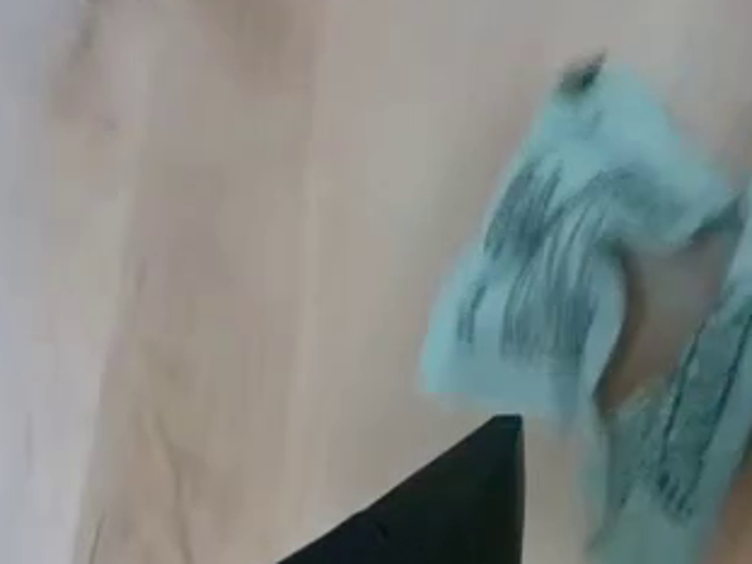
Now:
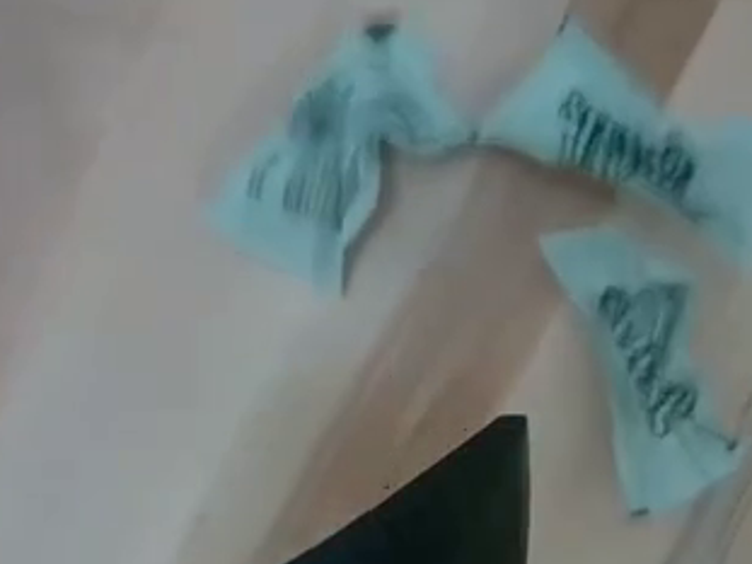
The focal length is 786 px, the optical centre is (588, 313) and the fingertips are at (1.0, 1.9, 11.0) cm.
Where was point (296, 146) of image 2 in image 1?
[503, 267]
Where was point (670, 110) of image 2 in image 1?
out of view
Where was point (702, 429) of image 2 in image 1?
out of view
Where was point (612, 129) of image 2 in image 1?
out of view
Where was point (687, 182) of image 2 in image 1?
out of view
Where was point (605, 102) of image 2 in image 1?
out of view
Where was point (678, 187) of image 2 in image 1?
out of view
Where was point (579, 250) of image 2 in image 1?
out of view
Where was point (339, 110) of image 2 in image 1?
[548, 205]
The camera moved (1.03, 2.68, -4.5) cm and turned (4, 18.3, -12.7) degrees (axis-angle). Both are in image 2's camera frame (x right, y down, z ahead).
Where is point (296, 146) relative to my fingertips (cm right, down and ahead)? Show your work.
In image 1: (503, 267)
Lens distortion: small
Without the rotation = (503, 267) rotated by (-4, -18.3, 12.7) degrees = (241, 272)
Parallax in y = 272 - 146 = 126 px
Pixels from centre = 272 - 313 = -41 px
Depth = (focal length * move down - pixels from centre * move ahead) / parallax = (786 * 2.68 - (-41) * (-4.5)) / 126 = (2106.48 - 184.5) / 126 = 1921.98 / 126 = 15.3 cm
Right of the camera = (x - centre x) * depth / focal length = (296 - 588) * 15.3 / 786 = -5.7 cm
Down from the camera = (y - centre y) * depth / focal length = (146 - 313) * 15.3 / 786 = -3.3 cm
Offset = (right, down, depth) - fingertips = (-5.7, -3.3, 15.3) - (1.0, 1.9, 11.0) = (-6.7, -5.2, 4.3) cm
Between the fingers? no
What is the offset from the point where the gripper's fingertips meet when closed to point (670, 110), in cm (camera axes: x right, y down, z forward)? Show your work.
In image 1: out of view, so can't triangulate
Depth ≈ 15.5 cm
Right of the camera = (x - centre x) * depth / focal length = (670 - 588) * 15.5 / 786 = 1.6 cm
Down from the camera = (y - centre y) * depth / focal length = (110 - 313) * 15.5 / 786 = -4.0 cm
Offset = (right, down, depth) - fingertips = (1.6, -4.0, 15.5) - (1.0, 1.9, 11.0) = (0.6, -5.9, 4.5) cm
Between the fingers? no
